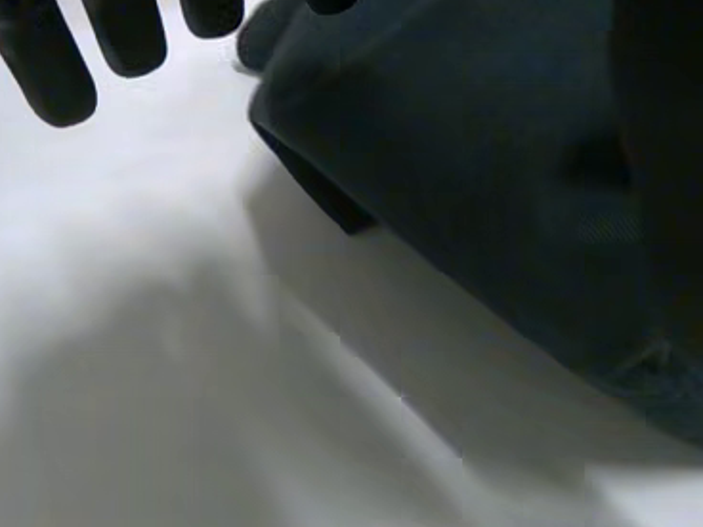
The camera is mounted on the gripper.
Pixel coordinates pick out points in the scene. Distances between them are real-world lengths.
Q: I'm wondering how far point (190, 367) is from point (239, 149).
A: about 0.125 metres
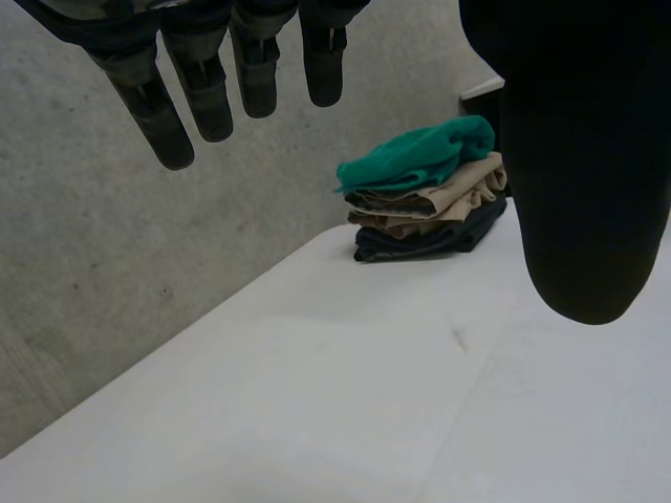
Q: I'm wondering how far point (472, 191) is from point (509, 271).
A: about 0.160 metres
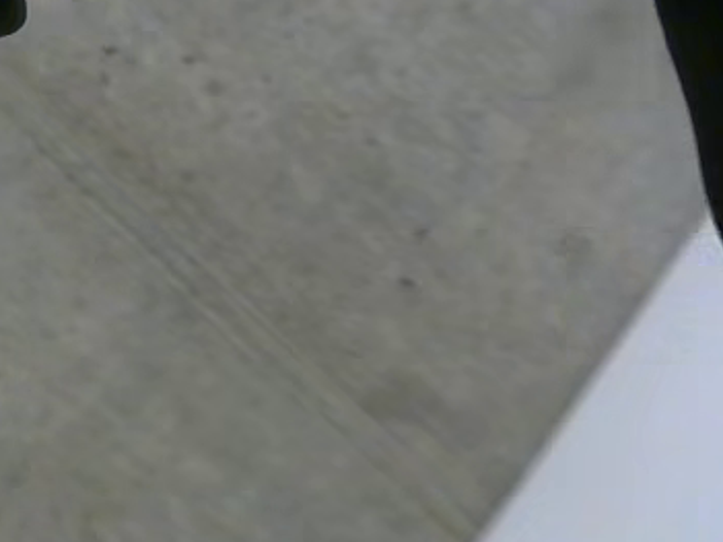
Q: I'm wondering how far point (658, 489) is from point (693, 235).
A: about 0.291 metres
